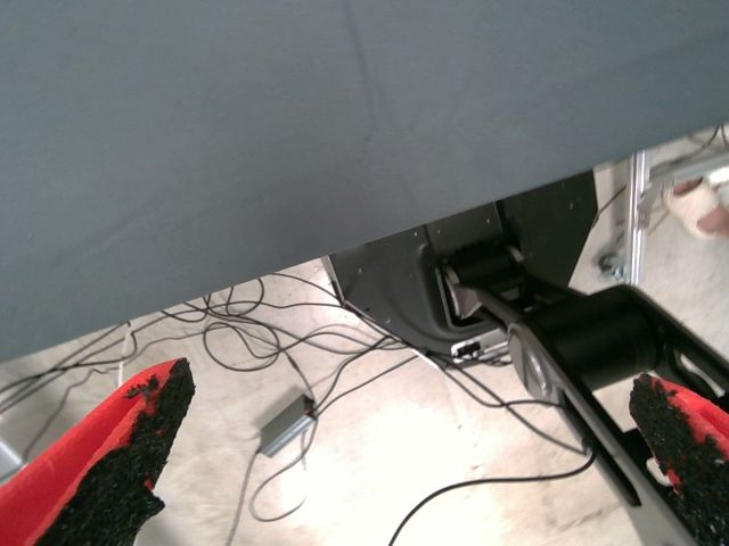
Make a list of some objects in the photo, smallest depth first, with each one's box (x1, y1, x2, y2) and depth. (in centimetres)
beige slipper: [663, 181, 720, 239], 136.8 cm
gray power adapter: [260, 395, 316, 457], 137.0 cm

